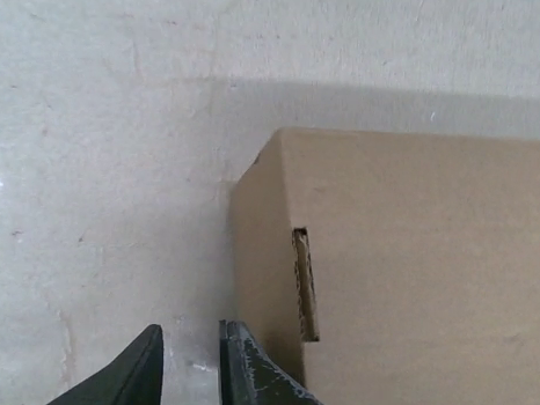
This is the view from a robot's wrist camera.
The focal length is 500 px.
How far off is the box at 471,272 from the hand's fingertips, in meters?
0.081 meters.

